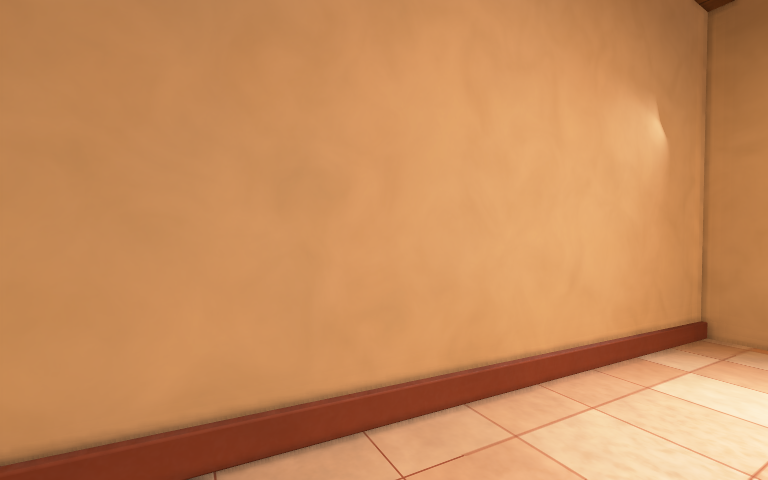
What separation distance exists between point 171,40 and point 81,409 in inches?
45.87

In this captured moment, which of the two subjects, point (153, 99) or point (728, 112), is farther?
point (728, 112)

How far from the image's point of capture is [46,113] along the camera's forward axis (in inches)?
37.67

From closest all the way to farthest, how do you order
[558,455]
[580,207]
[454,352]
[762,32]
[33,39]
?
[33,39], [558,455], [454,352], [580,207], [762,32]

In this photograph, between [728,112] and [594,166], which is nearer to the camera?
[594,166]

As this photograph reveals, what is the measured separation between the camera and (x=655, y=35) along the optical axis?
2.665m

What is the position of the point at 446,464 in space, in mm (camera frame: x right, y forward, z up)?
(222, 1208, -797)

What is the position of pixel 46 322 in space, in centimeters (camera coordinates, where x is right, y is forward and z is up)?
(-95.3, 96.0, -23.3)

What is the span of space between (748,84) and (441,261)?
134.07 inches

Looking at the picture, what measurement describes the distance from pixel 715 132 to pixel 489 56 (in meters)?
2.754

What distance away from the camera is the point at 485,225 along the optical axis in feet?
5.866

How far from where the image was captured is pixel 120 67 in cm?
103.7

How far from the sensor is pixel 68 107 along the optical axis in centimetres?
98.0

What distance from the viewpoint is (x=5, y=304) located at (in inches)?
36.22

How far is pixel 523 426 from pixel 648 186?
7.257ft

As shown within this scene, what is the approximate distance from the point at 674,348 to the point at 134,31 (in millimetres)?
3848

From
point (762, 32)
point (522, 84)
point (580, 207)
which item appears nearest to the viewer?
point (522, 84)

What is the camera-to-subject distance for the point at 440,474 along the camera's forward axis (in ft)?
3.787

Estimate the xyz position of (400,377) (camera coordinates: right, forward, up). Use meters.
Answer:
(0.075, 1.538, -0.622)

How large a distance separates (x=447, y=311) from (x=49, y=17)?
1.741 meters

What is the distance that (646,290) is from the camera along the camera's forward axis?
262.7cm

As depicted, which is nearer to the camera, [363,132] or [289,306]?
[289,306]

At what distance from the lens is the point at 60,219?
97.3 cm
